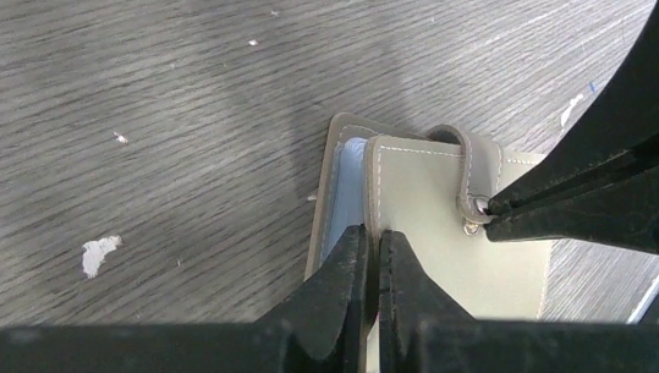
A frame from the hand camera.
From the camera, how far is point <325, 94>? Answer: Roughly 6.5 inches.
From the camera, how far is point <11, 190>? Answer: Roughly 4.6 inches.
From the camera, how far is point <54, 311>? Answer: Roughly 4.8 inches.
